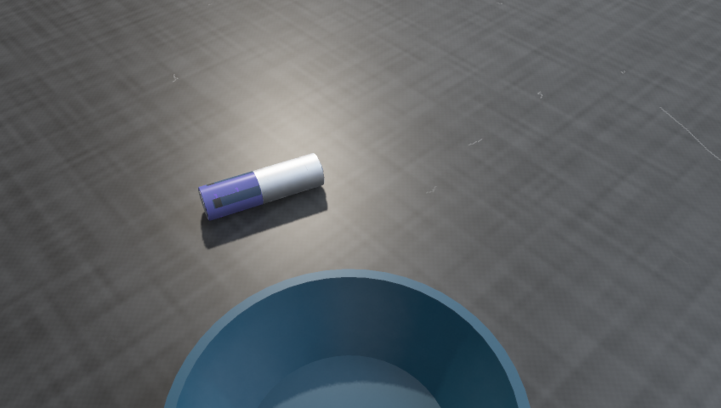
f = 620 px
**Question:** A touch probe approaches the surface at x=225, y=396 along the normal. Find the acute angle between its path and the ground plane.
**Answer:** Approx. 37°.

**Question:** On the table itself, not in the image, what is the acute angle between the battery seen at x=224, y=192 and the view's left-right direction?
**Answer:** Approx. 24°.

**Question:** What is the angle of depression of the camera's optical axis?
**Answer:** Approx. 46°.

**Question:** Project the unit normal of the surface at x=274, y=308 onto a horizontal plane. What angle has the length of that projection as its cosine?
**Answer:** Approx. 32°.

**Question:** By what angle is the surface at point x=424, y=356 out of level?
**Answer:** Approx. 52°.

